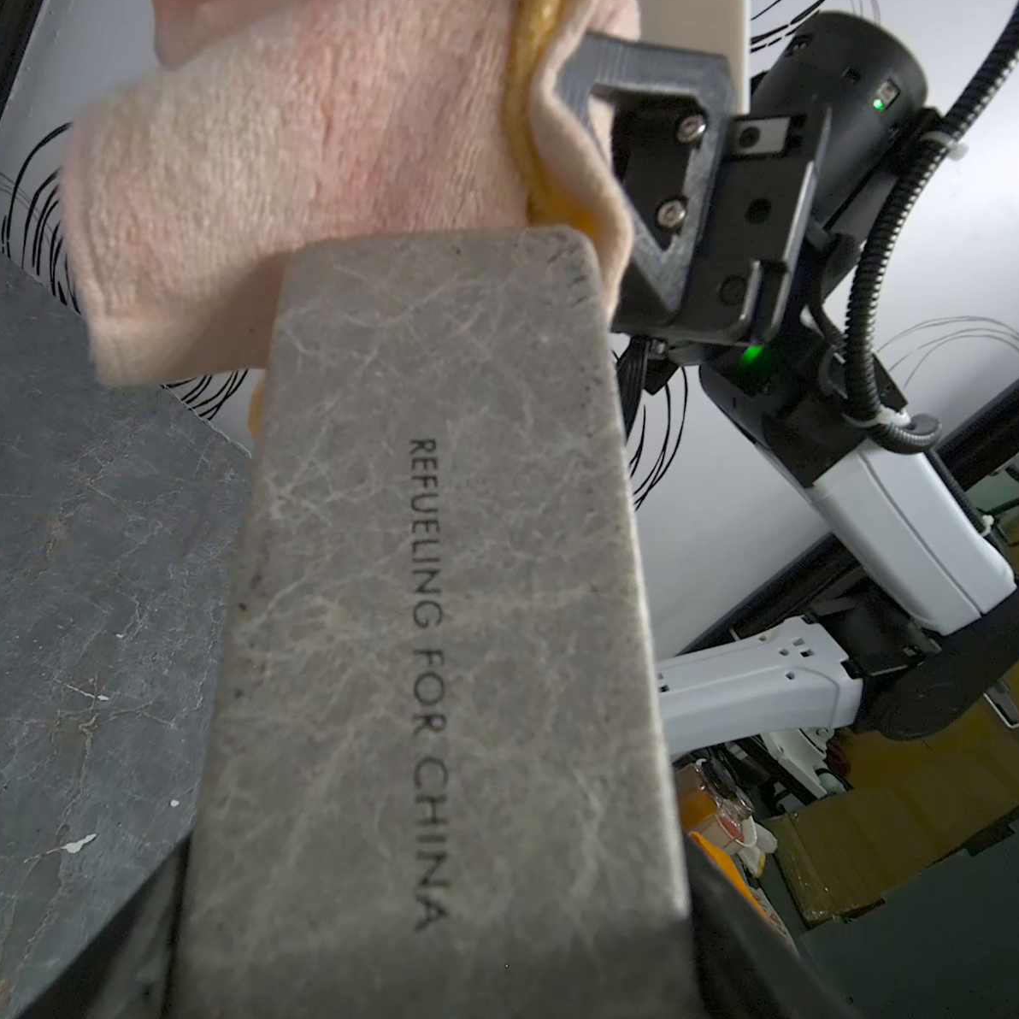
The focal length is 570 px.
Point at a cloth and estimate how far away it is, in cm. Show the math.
Location: (326, 116)
Edges: (63, 189), (618, 189)
Apparent size = 618 - 63 = 555 px
True size ≈ 11.2 cm
Depth = focal length × true size / apparent size = 570 × 11.2 / 555 = 11.5 cm
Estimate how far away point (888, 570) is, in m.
0.331
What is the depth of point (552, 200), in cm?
13.1
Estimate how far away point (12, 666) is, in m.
0.342
